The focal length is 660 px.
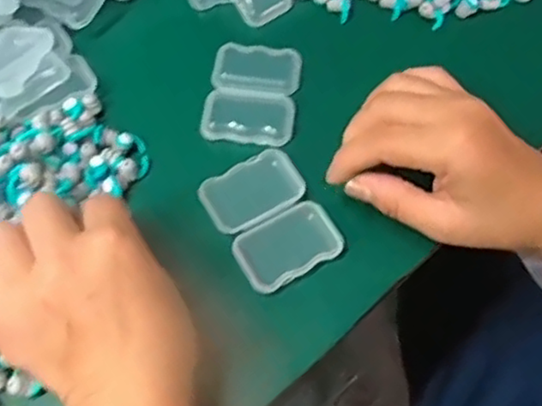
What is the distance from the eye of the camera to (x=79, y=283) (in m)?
0.275

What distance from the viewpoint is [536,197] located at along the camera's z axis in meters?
0.326

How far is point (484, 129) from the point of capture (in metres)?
0.320

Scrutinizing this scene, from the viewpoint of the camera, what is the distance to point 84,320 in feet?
0.913

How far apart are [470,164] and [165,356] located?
165 mm

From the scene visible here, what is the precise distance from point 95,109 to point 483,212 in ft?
0.776

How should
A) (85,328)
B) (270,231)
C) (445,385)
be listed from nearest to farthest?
(85,328) < (270,231) < (445,385)

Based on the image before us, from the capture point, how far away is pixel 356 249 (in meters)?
0.393

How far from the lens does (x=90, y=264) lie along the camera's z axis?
27.8 cm

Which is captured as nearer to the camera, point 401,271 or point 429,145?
point 429,145

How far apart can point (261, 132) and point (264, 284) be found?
0.097 m

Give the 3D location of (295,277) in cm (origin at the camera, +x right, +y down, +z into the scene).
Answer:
(1.3, 4.0, 36.1)

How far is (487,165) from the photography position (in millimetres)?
314

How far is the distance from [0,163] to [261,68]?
17.5 cm

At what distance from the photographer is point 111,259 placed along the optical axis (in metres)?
0.282

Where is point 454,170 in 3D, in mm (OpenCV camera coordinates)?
(87, -16, 314)

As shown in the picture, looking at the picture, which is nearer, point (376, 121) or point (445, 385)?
point (376, 121)

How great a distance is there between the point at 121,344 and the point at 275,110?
0.187 m

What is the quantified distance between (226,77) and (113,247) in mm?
176

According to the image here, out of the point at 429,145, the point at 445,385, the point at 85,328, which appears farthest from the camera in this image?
the point at 445,385

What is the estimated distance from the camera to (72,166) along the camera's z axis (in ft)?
1.213

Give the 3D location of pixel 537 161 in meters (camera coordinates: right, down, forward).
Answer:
(0.136, -0.021, 0.338)

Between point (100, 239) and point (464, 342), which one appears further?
point (464, 342)
